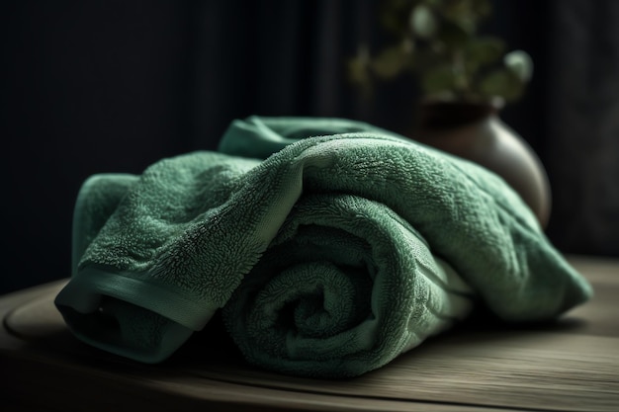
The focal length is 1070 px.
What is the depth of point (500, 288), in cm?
87.7
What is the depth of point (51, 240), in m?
1.17
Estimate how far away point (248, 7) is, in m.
1.55
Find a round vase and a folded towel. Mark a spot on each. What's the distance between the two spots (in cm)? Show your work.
Round vase: pixel (486, 146), depth ≈ 117.0 cm
Folded towel: pixel (306, 247), depth ≈ 79.4 cm
Difference across the image ≈ 21.9 cm
Depth difference = 117.0 - 79.4 = 37.6 cm
Distance = √(difference across the image² + depth difference²) = √(21.9² + 37.6²) = 43.5 cm
